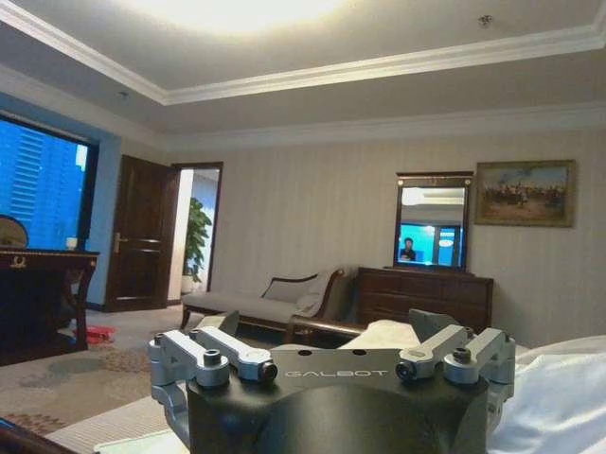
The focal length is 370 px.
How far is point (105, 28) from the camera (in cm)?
290.1
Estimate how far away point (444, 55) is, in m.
2.830
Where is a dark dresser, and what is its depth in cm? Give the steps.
Location: (388, 290)
Edge pixels: (358, 294), (491, 304)
Size in the image = sqrt((491 - 358)^2 + (304 - 294)^2) = 133 px
True size ≈ 110.3 cm
Depth = focal length * true size / size in the image = 370 * 110.3 / 133 = 306.8 cm
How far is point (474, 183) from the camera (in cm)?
356.5
